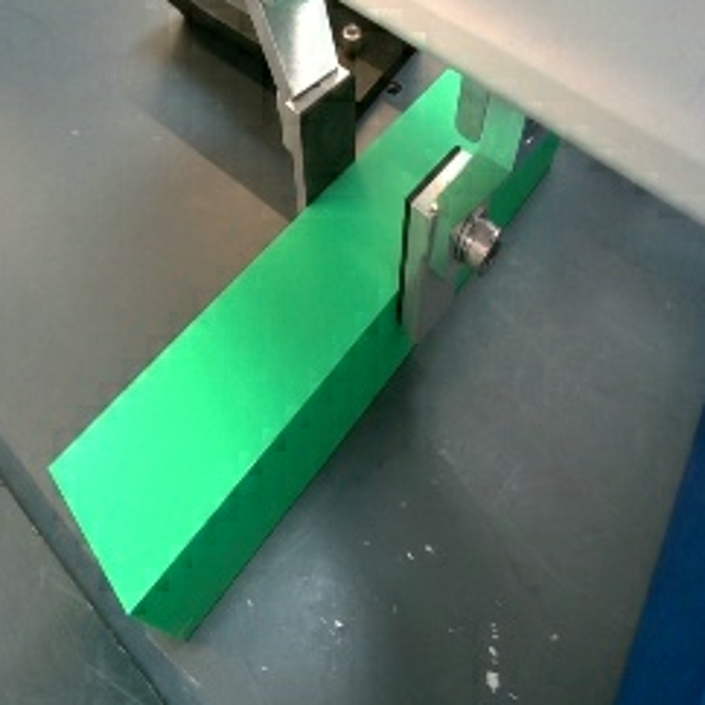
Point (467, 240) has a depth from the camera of 4.6 inches.
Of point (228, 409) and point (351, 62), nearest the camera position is point (228, 409).
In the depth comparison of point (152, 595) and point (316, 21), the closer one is point (152, 595).
